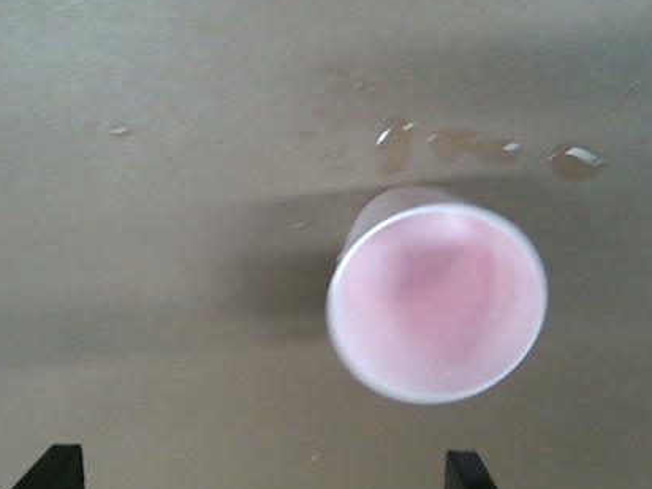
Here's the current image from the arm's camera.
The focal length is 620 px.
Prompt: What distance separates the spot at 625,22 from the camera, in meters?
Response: The depth is 0.274 m.

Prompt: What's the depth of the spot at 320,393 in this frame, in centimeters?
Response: Depth: 32.8 cm.

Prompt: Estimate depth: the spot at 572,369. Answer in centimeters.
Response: Close to 32.7 cm.

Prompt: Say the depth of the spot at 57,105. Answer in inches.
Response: 11.0 in, roughly.

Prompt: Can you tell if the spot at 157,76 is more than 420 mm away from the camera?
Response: no

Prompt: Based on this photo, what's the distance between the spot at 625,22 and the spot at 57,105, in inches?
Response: Estimated: 10.2 in.

